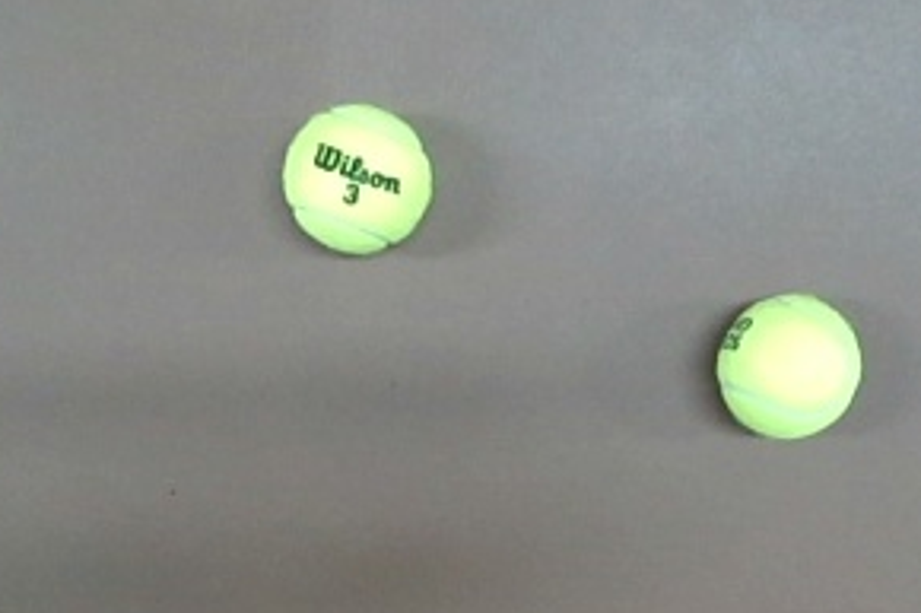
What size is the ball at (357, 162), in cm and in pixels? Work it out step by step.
Real size ≈ 6.7 cm
Edges: (357, 106), (357, 255)
Size in the image = 255 − 106 = 149 px
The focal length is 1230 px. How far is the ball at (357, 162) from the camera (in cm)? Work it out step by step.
Depth = focal length × real size ÷ size in the image = 1230 × 6.7 ÷ 149 = 55.3 cm
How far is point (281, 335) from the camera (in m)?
0.627
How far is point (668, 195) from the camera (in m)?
0.613
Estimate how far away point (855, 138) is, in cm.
60.7
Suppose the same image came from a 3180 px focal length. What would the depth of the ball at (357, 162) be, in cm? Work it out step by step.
Depth = focal length × real size ÷ size in the image = 3180 × 6.7 ÷ 149 = 143.0 cm
